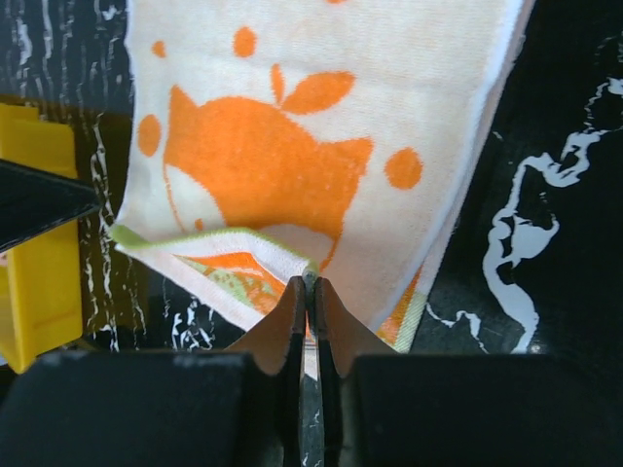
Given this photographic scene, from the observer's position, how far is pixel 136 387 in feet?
0.106

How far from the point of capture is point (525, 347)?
6.28 inches

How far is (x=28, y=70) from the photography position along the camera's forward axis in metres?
0.381

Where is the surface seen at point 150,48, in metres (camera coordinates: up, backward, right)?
(0.126, -0.251, -0.110)

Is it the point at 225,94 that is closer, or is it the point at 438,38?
the point at 438,38

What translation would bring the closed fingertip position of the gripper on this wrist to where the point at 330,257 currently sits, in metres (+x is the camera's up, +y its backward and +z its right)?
(0.009, -0.050, 0.010)

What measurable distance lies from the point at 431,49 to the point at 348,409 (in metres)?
0.153

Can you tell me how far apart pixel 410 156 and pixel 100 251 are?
31.2 cm

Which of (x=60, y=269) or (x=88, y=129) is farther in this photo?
(x=60, y=269)

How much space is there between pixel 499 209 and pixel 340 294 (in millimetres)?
87

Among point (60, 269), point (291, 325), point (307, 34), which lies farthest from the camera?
point (60, 269)

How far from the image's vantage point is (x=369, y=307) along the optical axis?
0.193 m

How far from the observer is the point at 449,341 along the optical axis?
0.178 m

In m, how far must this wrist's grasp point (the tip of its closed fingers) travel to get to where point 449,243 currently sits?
0.067

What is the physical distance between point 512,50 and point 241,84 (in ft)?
0.448

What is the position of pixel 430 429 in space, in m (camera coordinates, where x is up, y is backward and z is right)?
(-0.015, -0.030, 0.009)

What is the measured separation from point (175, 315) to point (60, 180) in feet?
0.421

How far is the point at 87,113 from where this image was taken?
0.330 m

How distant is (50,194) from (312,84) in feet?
0.564

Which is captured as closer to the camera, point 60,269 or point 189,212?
point 189,212

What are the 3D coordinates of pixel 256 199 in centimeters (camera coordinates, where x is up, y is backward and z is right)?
(2.2, -22.2, -3.4)

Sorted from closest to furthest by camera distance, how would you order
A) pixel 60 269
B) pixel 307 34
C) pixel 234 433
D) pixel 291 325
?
1. pixel 234 433
2. pixel 291 325
3. pixel 307 34
4. pixel 60 269

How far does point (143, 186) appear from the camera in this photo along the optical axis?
283mm

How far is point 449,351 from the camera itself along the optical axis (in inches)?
7.02

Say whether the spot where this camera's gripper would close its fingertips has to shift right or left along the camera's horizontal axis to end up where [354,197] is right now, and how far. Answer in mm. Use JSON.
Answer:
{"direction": "right", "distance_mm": 21}

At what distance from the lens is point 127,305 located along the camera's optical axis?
0.345 metres

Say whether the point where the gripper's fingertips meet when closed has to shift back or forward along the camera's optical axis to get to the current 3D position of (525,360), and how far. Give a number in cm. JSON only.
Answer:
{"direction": "back", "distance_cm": 11.5}
